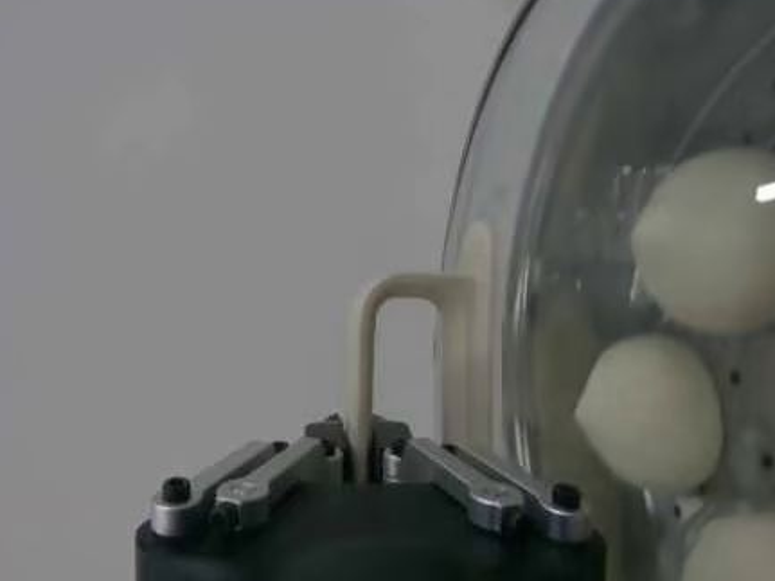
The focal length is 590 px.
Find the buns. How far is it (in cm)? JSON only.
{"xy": [725, 238], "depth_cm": 21.6}
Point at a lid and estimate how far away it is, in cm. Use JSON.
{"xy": [653, 220], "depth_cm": 25.7}
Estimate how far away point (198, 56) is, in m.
0.533
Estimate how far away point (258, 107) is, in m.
0.531
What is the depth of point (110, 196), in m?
0.524
